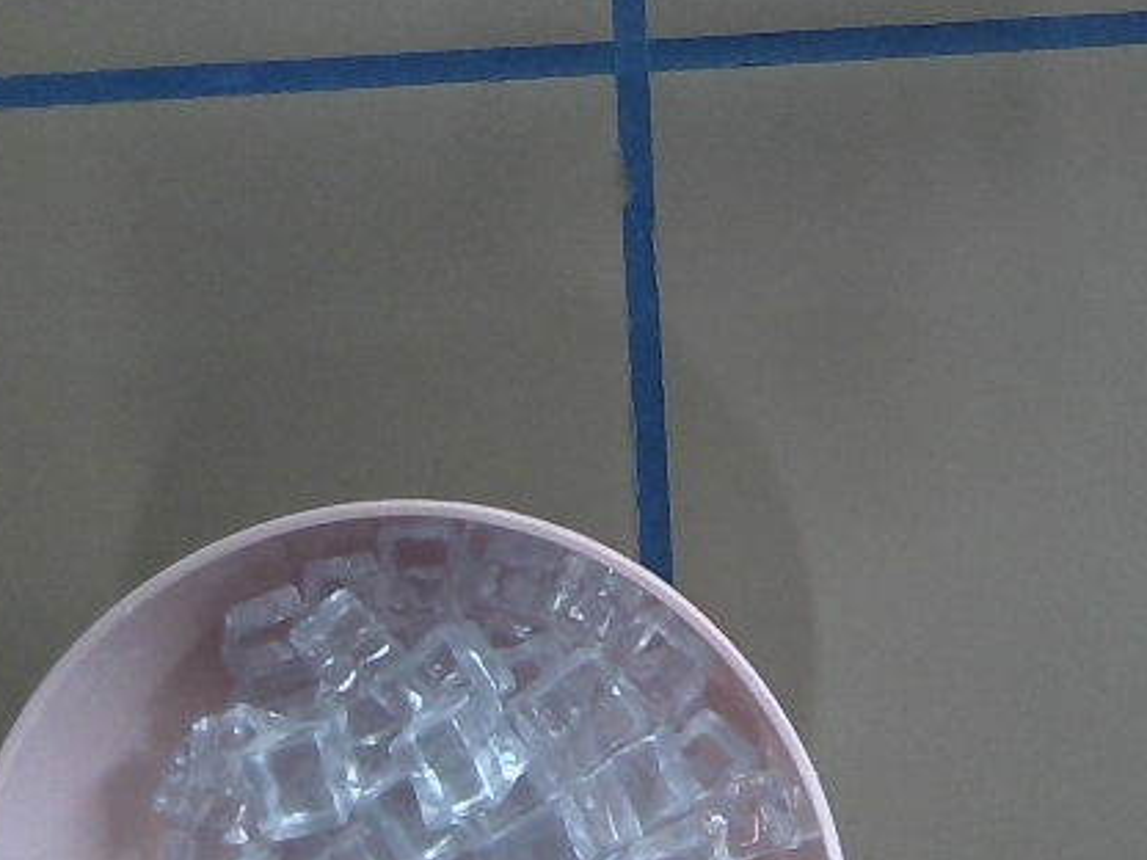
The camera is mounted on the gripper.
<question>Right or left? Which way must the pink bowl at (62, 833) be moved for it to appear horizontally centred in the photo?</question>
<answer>Right.</answer>
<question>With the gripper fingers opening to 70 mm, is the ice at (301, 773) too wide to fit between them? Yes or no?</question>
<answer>No.</answer>
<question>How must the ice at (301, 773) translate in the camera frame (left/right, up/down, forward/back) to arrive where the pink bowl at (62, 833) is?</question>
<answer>Left: 59 mm; down: 14 mm; back: 3 mm.</answer>
